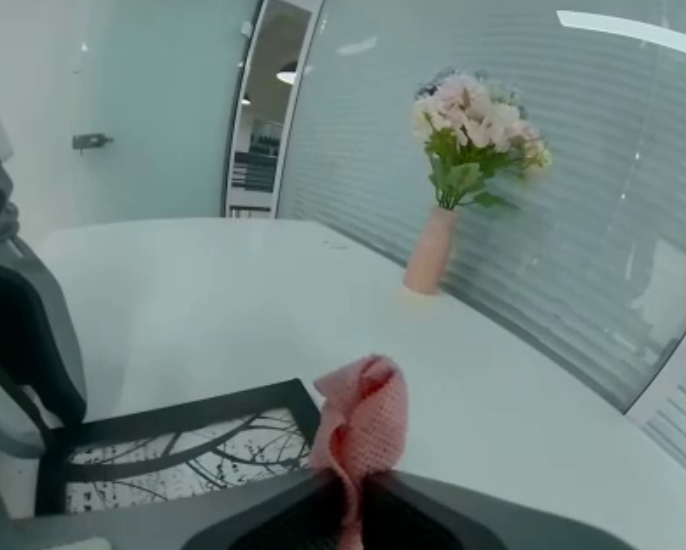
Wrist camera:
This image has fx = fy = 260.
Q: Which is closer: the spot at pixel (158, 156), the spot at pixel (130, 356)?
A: The spot at pixel (130, 356) is closer to the camera.
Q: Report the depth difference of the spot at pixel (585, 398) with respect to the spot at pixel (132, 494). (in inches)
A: Approximately 5.9 inches.
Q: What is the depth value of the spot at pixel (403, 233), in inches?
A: It's roughly 21.0 inches from the lens.
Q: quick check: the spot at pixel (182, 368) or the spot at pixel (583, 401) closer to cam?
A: Pretty sure it's the spot at pixel (182, 368).
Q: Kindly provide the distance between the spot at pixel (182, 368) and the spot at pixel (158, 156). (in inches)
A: The distance is about 68.3 inches.
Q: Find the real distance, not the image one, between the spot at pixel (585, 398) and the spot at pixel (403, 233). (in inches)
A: That's roughly 16.4 inches.
